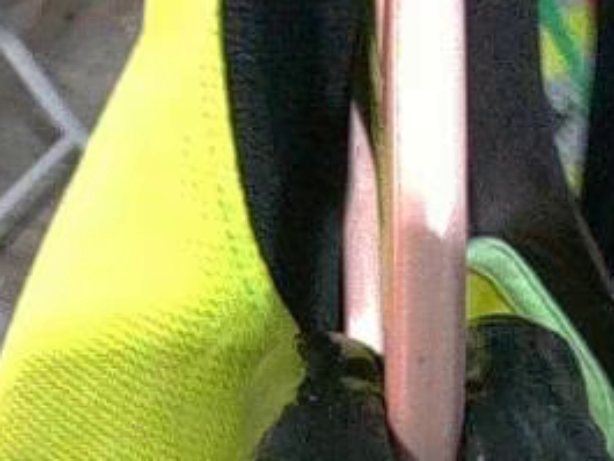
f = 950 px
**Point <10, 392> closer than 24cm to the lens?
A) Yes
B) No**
A) Yes

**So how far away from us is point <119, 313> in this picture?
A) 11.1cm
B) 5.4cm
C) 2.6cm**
A) 11.1cm

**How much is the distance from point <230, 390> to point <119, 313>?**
1.6cm

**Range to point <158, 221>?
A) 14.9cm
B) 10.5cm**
B) 10.5cm

